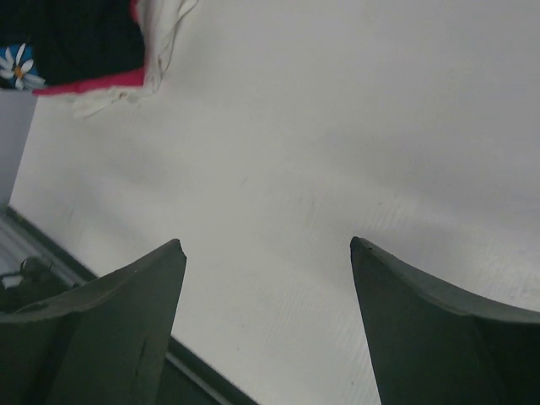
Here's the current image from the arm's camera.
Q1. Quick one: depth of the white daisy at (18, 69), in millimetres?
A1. 469 mm

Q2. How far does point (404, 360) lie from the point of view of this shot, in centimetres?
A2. 9.2 cm

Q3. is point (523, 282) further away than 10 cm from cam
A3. yes

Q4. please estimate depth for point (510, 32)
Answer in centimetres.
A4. 28.2 cm

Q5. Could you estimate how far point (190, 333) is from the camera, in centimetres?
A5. 42.2 cm

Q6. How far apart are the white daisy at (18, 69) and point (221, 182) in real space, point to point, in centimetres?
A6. 34.7 cm

